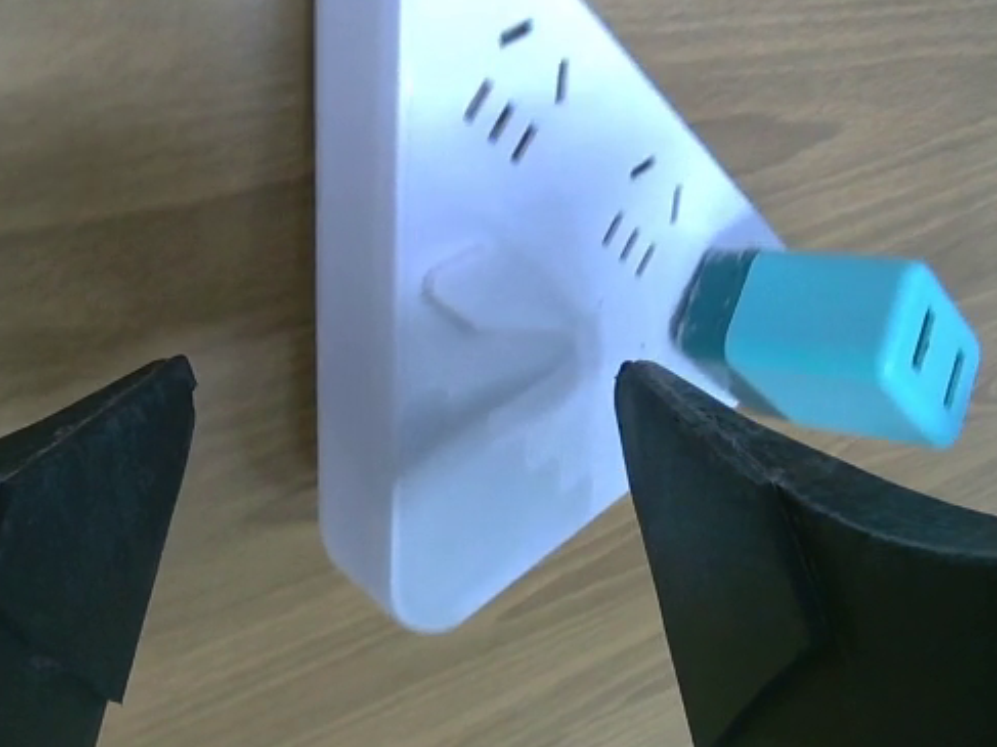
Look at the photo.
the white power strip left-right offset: right: 0.9 inches
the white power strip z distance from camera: 5.7 inches
